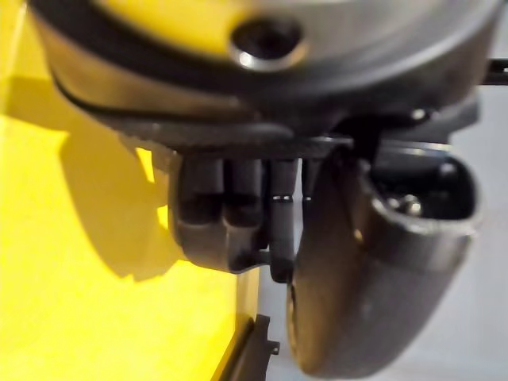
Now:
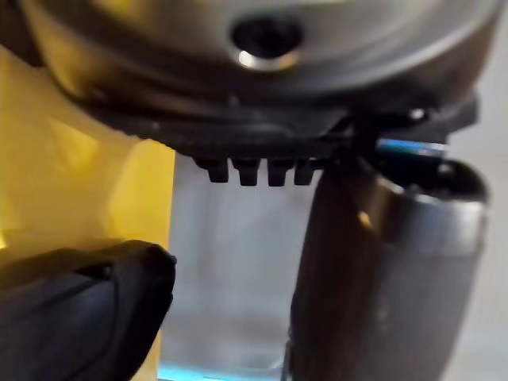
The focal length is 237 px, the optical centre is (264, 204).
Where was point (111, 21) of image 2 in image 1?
on the gripper
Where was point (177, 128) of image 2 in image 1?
on the gripper
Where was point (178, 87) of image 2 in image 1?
on the gripper
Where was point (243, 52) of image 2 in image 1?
moved
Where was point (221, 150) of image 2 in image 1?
on the gripper
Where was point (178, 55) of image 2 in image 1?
on the gripper
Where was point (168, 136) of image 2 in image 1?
on the gripper
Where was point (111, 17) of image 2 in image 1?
on the gripper
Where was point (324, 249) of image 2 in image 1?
on the gripper
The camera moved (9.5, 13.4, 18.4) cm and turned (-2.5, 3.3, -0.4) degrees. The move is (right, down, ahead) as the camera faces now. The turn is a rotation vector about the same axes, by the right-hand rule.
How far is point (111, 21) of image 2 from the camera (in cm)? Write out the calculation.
Match in image 1: it moves with the camera, so can't triangulate
Depth by eye ≈ 3.9 cm
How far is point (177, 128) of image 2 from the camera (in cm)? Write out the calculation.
Match in image 1: it moves with the camera, so can't triangulate
Depth by eye ≈ 5.5 cm
